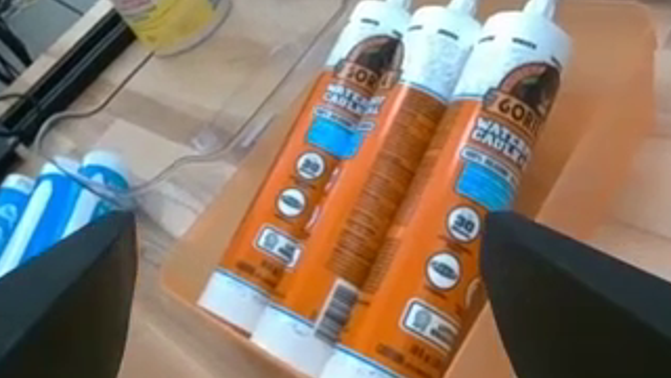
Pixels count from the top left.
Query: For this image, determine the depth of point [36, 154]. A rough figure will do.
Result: Its depth is about 685 millimeters.
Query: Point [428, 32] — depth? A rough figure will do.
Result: 382 millimeters.
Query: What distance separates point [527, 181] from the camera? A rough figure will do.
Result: Roughly 392 millimeters from the viewpoint.
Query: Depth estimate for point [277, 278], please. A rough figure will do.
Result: Roughly 369 millimeters.
